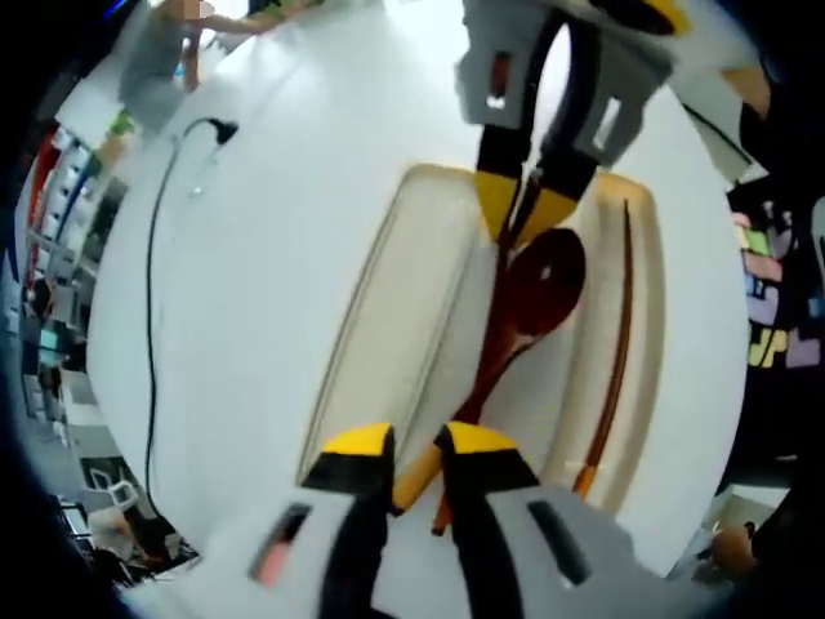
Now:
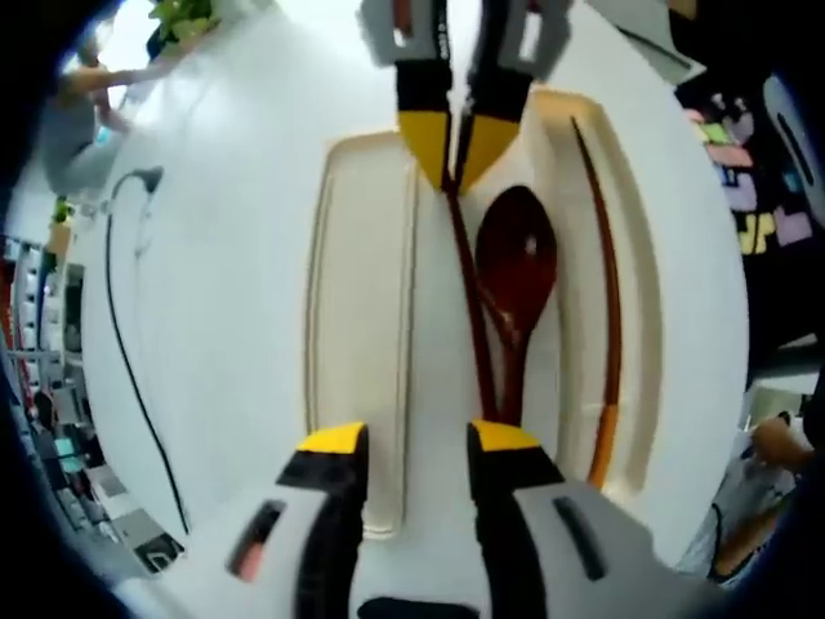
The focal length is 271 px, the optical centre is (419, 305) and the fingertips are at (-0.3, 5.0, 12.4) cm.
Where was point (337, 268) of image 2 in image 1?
[386, 277]
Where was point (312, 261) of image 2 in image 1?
[365, 263]
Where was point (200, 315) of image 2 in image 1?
[241, 274]
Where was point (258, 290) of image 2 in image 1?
[307, 271]
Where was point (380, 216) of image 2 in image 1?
[437, 244]
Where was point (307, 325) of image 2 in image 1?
[347, 316]
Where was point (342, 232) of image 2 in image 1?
[399, 247]
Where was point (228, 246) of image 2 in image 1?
[288, 222]
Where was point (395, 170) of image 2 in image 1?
[460, 207]
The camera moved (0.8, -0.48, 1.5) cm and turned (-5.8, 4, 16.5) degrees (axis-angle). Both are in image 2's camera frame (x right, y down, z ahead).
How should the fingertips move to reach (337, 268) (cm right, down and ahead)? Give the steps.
Same point in image 1: (386, 277)
Lens distortion: too large to triangulate
Depth: about 13.7 cm
Right of the camera: about -4.4 cm
Down from the camera: about -1.9 cm
From the fingertips = (right, down, depth) - fingertips = (-4.4, -1.9, 13.7) - (-0.3, 5.0, 12.4) = (-4.1, -6.9, 1.3) cm
Between the fingers? no
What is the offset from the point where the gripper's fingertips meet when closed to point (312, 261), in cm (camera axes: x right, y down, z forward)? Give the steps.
Same point in image 1: (365, 263)
Lens distortion: too large to triangulate
Depth: about 13.9 cm
Right of the camera: about -5.9 cm
Down from the camera: about -2.4 cm
From the fingertips = (right, down, depth) - fingertips = (-5.9, -2.4, 13.9) - (-0.3, 5.0, 12.4) = (-5.6, -7.4, 1.5) cm
Between the fingers? no
